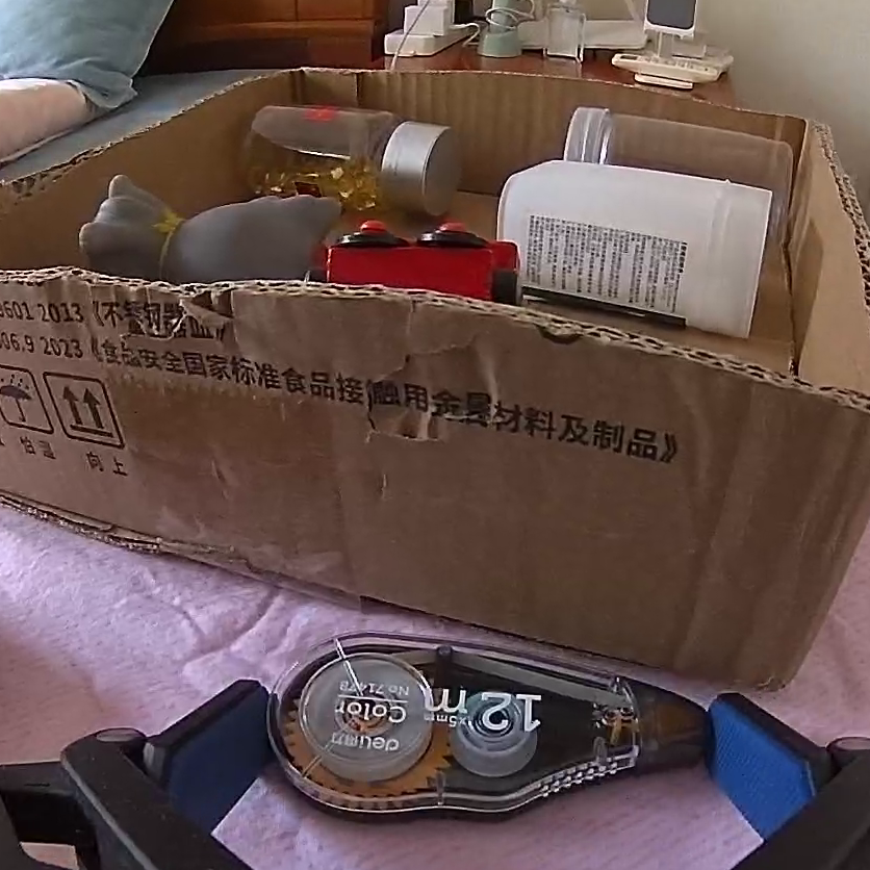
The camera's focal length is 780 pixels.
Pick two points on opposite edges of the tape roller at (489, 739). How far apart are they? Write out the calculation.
True span ≈ 3.0 cm
Opposite edges: (489, 647), (489, 816)
Span in the image = 816 - 647 = 169 px
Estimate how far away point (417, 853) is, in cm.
13.3
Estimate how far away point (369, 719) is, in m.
0.13
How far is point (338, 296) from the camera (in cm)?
12.0
